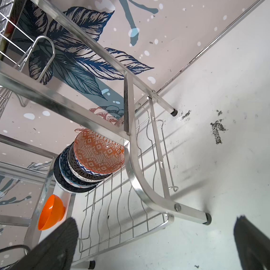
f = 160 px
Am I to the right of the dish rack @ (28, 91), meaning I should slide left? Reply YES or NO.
YES
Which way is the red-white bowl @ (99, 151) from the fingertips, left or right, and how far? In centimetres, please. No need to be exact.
left 14
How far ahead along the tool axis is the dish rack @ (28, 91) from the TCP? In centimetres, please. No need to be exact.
7
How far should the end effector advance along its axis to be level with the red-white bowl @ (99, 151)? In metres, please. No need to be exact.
0.28
